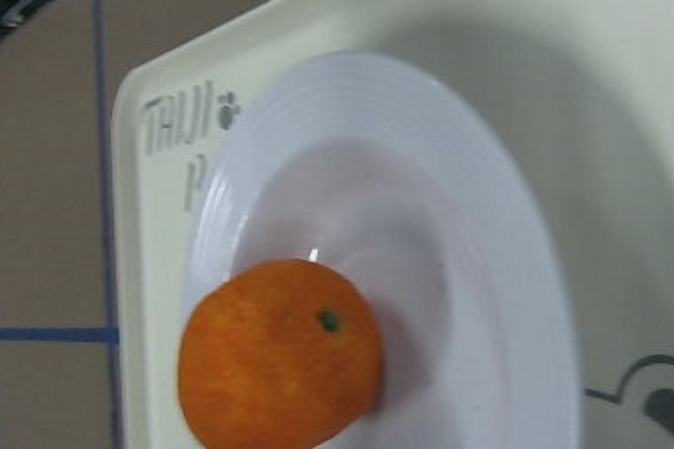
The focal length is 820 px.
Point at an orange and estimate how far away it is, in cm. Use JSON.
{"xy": [280, 350], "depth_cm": 27.1}
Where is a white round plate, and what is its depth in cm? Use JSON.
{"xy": [359, 168], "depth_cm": 29.2}
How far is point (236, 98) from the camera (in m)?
0.397
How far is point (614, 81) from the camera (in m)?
0.250
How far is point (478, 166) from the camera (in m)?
0.236
